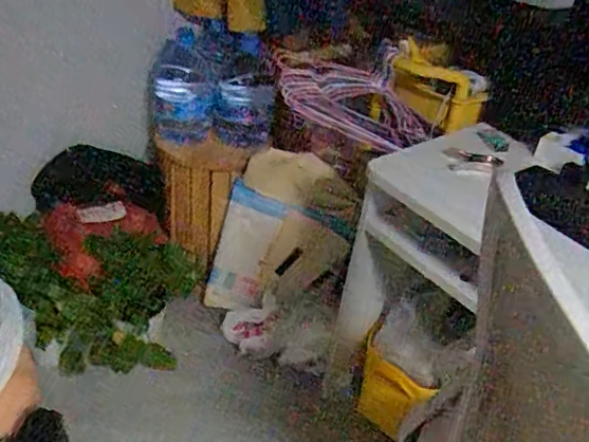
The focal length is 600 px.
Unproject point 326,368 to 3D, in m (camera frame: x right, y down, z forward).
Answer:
(0.086, 0.399, 1.626)

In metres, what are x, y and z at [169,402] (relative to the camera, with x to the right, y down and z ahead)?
(-0.333, 0.484, 1.603)

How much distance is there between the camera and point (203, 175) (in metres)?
1.766

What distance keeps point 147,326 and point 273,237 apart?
1.429 ft

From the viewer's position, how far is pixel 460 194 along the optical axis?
3.703 ft

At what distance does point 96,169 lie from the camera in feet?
5.818

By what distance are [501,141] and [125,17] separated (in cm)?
105.8

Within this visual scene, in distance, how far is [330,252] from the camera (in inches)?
66.86

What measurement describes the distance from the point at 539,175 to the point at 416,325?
18.43 inches

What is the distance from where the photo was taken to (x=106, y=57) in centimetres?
169.0

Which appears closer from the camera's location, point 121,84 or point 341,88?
point 341,88

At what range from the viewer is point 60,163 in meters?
1.760

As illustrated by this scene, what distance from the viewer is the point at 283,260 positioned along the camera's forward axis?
1756mm

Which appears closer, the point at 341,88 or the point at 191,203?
the point at 341,88

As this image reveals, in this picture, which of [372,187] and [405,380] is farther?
[405,380]

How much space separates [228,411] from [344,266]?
0.500 m

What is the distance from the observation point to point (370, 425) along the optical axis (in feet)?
4.952

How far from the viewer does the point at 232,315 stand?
1757mm

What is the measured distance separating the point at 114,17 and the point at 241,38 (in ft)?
1.230

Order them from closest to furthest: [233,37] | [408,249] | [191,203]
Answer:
[408,249] → [233,37] → [191,203]

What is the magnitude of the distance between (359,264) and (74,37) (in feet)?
3.372

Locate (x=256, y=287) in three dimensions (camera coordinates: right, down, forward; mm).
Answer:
(-112, 195, 1774)

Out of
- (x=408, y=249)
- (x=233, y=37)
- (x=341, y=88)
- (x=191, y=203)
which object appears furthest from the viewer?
(x=191, y=203)
